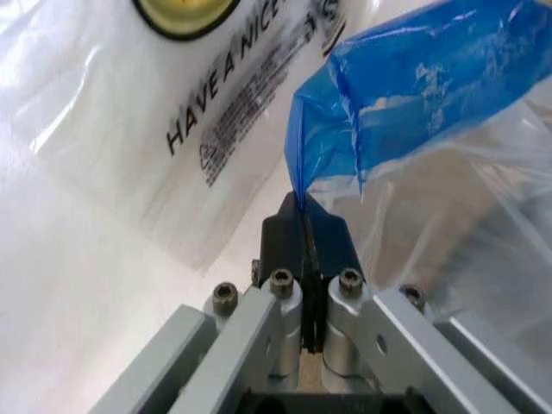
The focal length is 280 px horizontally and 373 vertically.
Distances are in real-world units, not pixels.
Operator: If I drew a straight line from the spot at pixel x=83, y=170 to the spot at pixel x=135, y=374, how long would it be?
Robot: 17.3cm
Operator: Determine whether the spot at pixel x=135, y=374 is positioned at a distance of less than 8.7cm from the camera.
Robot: Yep
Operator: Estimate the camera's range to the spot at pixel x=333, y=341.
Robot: 9.4cm
